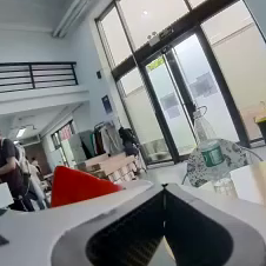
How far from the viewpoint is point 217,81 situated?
2.71 metres

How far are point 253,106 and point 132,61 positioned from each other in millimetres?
2755

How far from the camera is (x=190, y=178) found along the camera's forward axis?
3.527ft

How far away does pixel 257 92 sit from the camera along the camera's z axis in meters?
2.31

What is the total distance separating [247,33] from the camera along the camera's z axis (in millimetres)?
2119

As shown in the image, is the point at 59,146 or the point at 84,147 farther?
the point at 59,146

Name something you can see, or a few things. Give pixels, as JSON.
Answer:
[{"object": "watermelon", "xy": [78, 187]}]

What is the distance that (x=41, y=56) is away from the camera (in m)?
4.49

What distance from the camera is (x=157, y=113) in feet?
12.37

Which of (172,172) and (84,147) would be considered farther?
(84,147)

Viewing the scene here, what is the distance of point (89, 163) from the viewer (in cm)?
373.7

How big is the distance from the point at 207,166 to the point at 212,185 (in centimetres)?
10.8

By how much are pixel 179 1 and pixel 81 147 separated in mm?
4256

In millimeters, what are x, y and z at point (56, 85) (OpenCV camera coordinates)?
(-2138, -1257, 4760)

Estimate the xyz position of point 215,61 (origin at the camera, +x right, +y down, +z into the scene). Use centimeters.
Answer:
(138.7, -118.3, 261.7)

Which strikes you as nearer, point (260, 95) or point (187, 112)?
point (260, 95)

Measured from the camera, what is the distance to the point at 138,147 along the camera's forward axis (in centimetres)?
409.5

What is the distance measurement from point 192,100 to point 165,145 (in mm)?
1238
